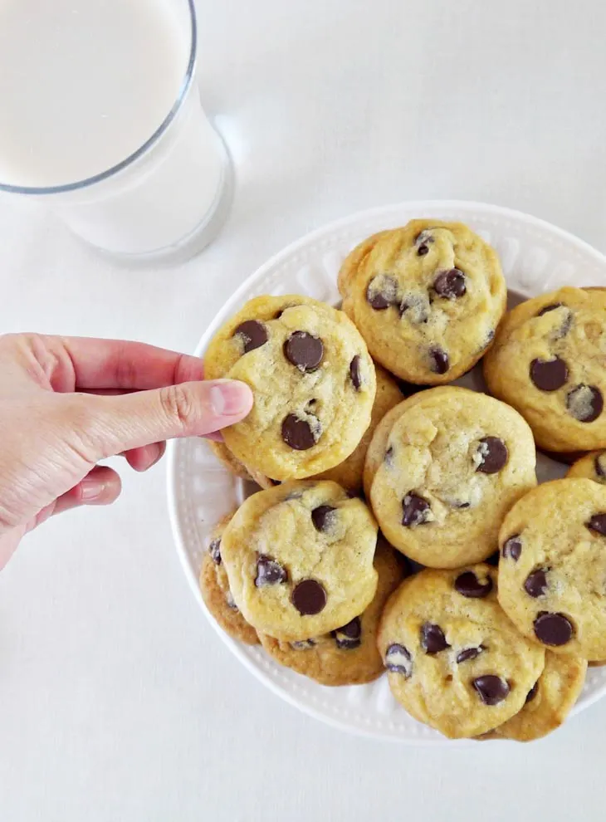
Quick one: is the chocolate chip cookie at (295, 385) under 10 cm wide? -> Yes
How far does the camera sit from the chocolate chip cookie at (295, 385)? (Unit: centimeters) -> 39.0 cm
